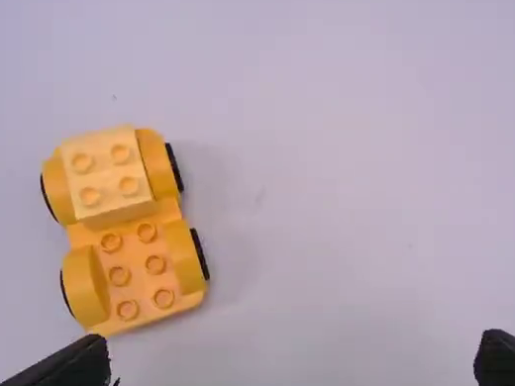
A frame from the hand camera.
From where this photo was taken, how far away is the pale yellow block @ (x=102, y=174)? Use a full sentence.
Answer:
The picture puts the pale yellow block @ (x=102, y=174) at a depth of 16.9 cm.
For the fingers to point straight at the pale yellow block @ (x=102, y=174), how much horizontal and vertical travel is needed? Use a full sentence.
Answer:
Getting the TCP in line with the pale yellow block @ (x=102, y=174) takes 8.4 cm left and 1.4 cm up.
